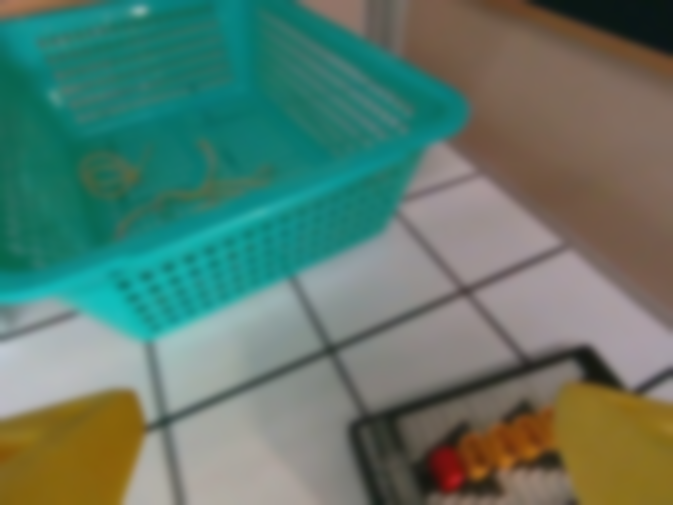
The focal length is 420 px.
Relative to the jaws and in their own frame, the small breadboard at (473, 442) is 6.1 centimetres to the right, 8.8 centimetres down and 6.4 centimetres forward.
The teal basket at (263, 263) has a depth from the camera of 24.8 centimetres.
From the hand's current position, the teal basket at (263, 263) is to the left.
